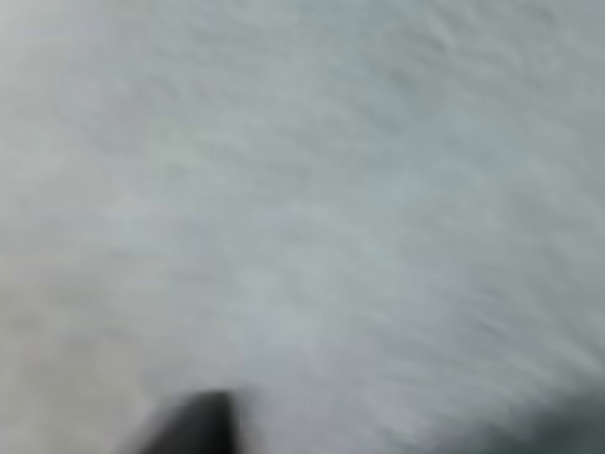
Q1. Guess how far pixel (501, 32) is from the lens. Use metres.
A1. 0.217

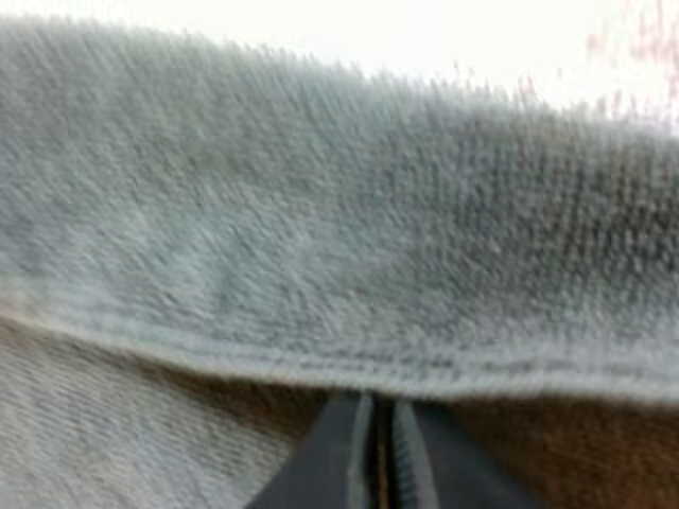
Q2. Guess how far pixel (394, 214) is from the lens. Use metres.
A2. 0.118

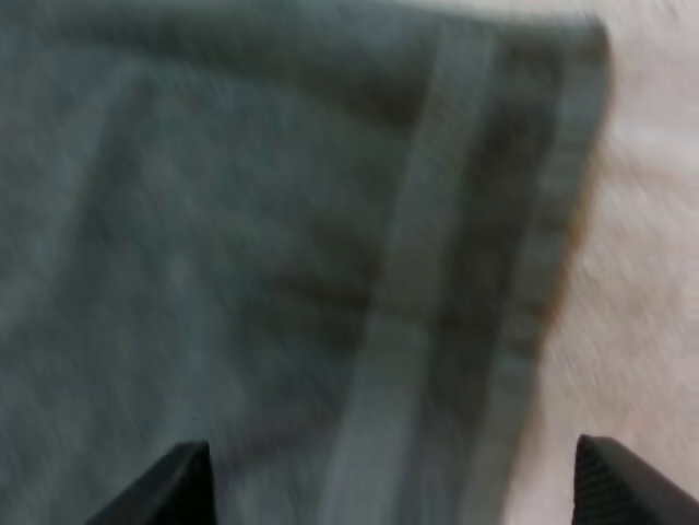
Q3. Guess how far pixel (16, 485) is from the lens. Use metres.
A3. 0.284

